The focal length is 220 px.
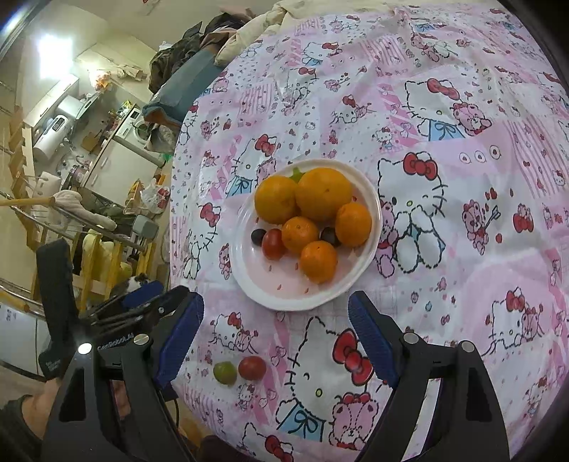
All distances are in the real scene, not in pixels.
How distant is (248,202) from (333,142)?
0.496ft

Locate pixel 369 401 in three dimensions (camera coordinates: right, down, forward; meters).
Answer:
(0.085, 0.150, 0.143)

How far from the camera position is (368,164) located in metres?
0.240

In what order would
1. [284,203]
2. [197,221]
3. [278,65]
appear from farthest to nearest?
[278,65] > [197,221] > [284,203]

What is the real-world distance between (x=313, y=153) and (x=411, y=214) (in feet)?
0.549

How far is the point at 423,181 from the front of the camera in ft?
0.610

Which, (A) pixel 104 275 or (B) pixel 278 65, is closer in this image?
(B) pixel 278 65

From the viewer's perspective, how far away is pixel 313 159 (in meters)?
0.280

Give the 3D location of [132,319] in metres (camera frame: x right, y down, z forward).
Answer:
(-0.110, 0.064, 0.134)

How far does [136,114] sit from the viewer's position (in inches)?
81.63

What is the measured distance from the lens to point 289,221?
0.822 ft

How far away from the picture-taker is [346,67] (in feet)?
1.062

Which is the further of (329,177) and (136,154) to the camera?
(136,154)

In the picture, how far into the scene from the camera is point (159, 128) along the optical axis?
0.711m

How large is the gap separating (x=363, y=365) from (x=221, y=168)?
0.393 meters

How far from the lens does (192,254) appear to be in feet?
1.141

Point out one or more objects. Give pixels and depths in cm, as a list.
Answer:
- white plate (285,288): 25.0 cm
- dark grape (258,236): 29.3 cm
- red cherry tomato (274,242): 26.3 cm
- green grape (225,372): 23.0 cm
- pink Hello Kitty cloth (462,213): 15.4 cm
- loose red tomato (251,368): 21.6 cm

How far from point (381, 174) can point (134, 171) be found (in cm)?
268.9
